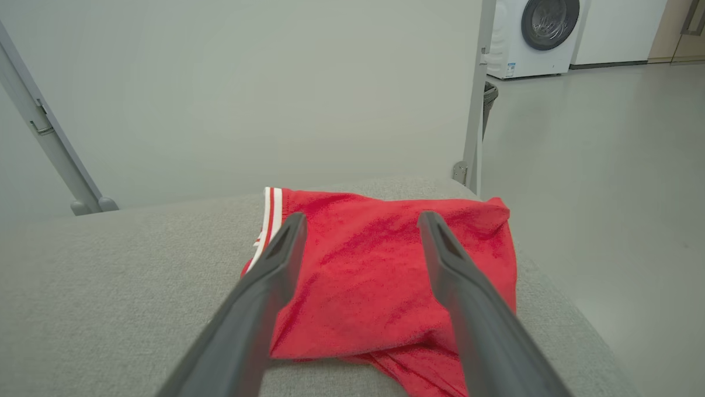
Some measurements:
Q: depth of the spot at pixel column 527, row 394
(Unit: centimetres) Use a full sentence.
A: The distance from the camera to the spot at pixel column 527, row 394 is 5 centimetres.
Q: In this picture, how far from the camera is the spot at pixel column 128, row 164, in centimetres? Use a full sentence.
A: Seen from the camera, the spot at pixel column 128, row 164 lies at a depth of 67 centimetres.
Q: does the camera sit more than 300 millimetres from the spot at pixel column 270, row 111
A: yes
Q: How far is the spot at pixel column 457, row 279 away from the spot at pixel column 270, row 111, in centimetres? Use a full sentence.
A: The real-world distance between the spot at pixel column 457, row 279 and the spot at pixel column 270, row 111 is approximately 61 centimetres.
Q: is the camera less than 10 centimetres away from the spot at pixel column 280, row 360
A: no
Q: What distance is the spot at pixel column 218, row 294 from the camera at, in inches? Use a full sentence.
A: The range from the camera to the spot at pixel column 218, row 294 is 10 inches.
